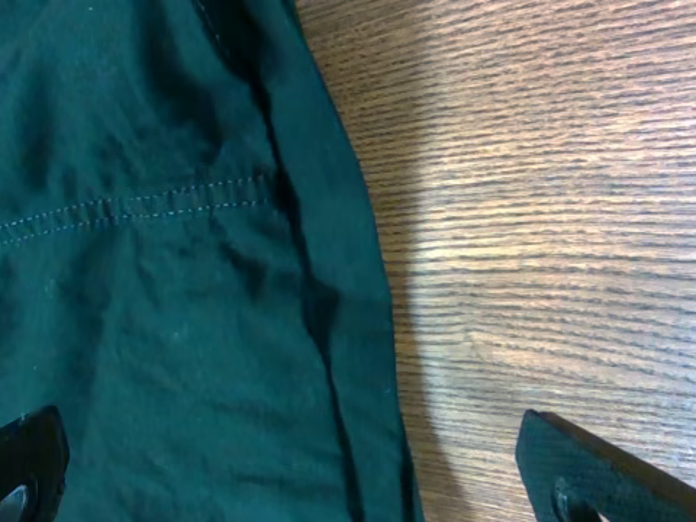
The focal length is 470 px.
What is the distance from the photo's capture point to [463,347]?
0.137m

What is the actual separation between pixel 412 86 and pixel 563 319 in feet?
0.235

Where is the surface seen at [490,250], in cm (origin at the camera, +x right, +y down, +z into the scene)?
(3.7, -0.3, 12.8)

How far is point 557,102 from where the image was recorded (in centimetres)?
11.5

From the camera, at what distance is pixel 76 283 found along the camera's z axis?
18.0cm

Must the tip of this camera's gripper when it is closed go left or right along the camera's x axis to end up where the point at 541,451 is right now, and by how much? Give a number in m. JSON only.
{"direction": "right", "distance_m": 0.046}

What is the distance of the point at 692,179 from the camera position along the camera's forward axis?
110 millimetres

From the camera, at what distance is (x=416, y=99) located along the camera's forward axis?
0.410 ft

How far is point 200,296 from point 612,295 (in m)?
0.123

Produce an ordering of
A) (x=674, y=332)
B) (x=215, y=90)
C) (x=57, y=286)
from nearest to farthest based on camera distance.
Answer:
(x=674, y=332) → (x=215, y=90) → (x=57, y=286)

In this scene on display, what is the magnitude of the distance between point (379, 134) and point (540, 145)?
40 mm

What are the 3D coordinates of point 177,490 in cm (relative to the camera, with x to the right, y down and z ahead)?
(-6.9, 9.3, 18.3)

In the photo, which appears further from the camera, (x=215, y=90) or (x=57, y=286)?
(x=57, y=286)

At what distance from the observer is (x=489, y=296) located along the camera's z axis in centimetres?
13.1

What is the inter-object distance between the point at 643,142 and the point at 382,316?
0.078 m

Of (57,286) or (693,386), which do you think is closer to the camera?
(693,386)

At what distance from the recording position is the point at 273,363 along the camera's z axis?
15.6cm

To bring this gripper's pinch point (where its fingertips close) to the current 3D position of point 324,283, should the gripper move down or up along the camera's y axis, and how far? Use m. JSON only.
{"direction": "up", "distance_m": 0.027}

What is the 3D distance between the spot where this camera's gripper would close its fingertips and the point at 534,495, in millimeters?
47

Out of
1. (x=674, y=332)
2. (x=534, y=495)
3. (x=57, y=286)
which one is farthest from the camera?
(x=57, y=286)

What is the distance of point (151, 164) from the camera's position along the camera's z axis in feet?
0.514

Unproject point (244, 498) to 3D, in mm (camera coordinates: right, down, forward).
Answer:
(-39, 89, 173)

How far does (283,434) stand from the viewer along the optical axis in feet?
0.528

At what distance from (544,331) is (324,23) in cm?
10.1

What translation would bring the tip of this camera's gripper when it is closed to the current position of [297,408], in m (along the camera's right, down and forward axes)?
(-0.008, 0.015, 0.063)

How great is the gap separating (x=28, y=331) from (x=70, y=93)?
0.107 m
